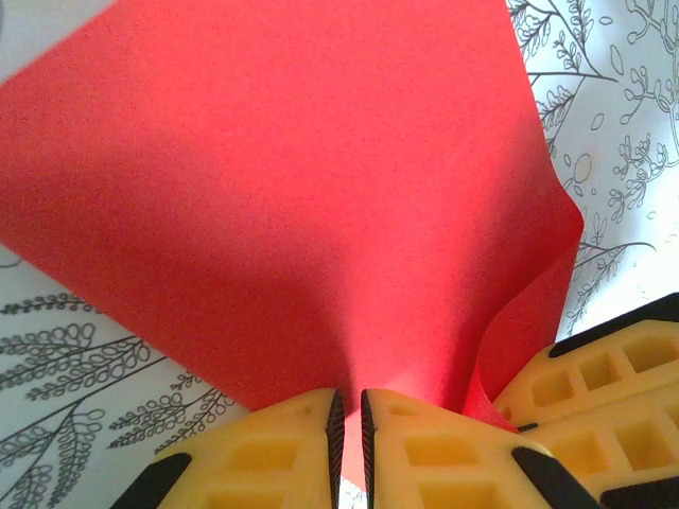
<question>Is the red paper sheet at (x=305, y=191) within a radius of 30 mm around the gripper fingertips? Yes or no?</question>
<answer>No</answer>
